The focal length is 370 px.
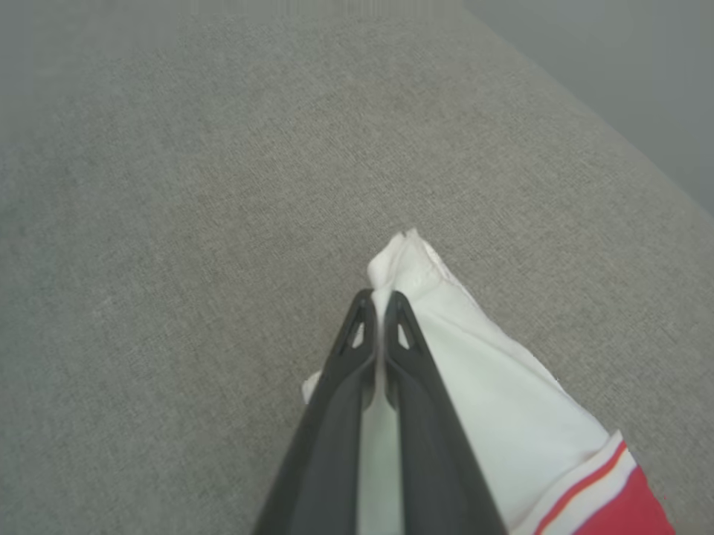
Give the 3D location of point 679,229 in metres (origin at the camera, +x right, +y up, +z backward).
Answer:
(0.200, 0.023, -0.217)

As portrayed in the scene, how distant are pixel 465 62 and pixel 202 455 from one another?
11.53 inches

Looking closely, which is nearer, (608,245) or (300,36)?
(608,245)

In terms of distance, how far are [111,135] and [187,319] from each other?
5.41 inches

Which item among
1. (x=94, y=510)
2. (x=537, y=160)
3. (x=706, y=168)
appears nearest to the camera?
(x=94, y=510)

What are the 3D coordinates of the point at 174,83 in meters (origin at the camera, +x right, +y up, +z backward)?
(-0.123, 0.124, -0.244)

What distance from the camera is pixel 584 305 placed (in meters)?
0.189

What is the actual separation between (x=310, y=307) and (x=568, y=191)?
0.170 metres

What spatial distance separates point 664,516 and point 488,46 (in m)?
0.307

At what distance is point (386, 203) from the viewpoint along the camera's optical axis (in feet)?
0.682

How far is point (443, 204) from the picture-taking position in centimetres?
20.9

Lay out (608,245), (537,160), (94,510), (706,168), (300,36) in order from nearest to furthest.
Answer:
(94,510) → (608,245) → (537,160) → (300,36) → (706,168)

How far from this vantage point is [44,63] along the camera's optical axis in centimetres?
25.9

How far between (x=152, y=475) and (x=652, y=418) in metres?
0.234

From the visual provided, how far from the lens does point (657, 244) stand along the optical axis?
209mm

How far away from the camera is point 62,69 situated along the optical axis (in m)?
0.255

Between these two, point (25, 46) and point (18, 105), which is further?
point (25, 46)

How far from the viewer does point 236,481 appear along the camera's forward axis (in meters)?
0.159

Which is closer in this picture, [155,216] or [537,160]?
[155,216]

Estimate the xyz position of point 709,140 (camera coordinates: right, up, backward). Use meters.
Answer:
(0.377, 0.136, -0.368)

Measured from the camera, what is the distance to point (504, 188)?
0.708 feet

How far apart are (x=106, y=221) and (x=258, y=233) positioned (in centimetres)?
8.9

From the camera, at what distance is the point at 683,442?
165mm
